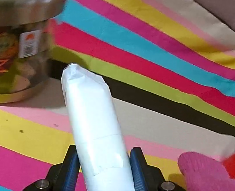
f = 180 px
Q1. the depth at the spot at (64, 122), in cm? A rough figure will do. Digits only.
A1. 26

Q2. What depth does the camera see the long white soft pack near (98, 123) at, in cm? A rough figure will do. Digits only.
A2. 11

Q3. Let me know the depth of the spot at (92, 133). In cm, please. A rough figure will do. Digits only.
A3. 11

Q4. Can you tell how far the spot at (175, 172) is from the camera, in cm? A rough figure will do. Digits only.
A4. 27

